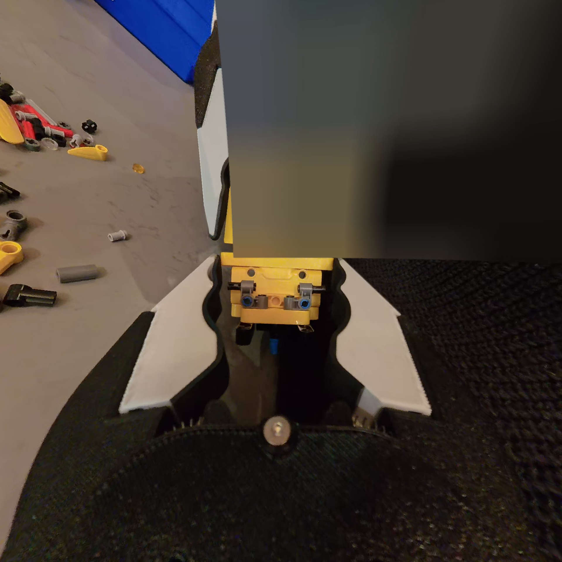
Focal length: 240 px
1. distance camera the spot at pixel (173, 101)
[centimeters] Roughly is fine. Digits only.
30
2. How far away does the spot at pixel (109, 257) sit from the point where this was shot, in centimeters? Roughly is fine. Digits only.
14
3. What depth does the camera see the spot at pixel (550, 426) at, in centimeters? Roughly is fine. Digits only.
8
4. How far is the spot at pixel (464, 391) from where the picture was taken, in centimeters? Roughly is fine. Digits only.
6
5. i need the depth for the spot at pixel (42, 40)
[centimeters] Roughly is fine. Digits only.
21
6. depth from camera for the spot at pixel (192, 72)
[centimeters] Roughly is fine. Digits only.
34
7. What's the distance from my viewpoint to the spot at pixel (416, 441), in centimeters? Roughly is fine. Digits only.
5
